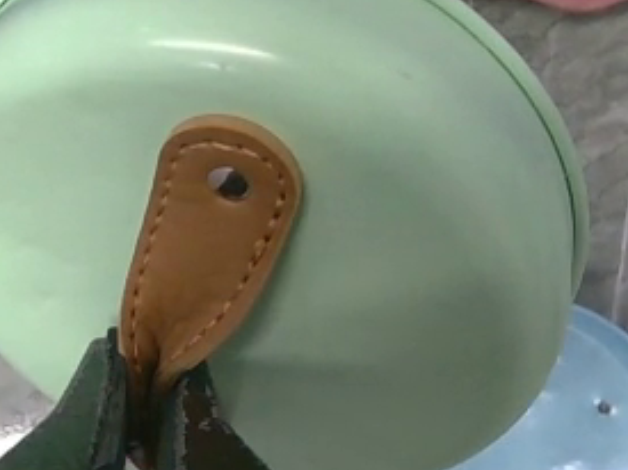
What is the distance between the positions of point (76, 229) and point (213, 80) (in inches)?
1.33

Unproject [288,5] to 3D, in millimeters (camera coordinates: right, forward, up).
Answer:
(-3, 109, 27)

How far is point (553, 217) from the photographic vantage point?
126 millimetres

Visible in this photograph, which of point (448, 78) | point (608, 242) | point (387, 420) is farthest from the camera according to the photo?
point (608, 242)

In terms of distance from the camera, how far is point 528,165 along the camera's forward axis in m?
0.121

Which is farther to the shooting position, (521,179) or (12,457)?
(521,179)

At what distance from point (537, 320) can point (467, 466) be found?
9.76 inches

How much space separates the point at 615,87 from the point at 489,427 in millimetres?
250

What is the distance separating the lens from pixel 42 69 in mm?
112

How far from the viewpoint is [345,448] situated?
5.92 inches

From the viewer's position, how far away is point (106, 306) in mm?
135

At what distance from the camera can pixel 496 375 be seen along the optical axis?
13.4 cm

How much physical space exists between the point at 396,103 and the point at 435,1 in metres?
0.017

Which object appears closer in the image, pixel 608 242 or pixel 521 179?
pixel 521 179

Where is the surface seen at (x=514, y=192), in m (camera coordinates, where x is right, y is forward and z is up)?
(0.025, 0.119, 0.005)

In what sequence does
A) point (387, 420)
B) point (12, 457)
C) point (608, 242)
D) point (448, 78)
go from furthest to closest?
point (608, 242) → point (387, 420) → point (448, 78) → point (12, 457)

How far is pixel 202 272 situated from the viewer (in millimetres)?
122

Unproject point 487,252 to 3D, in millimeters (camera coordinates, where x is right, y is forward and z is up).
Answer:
(22, 120, -2)

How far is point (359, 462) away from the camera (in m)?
0.153

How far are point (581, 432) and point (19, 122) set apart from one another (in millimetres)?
294

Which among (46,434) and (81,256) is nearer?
(46,434)

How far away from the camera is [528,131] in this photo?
0.406 feet
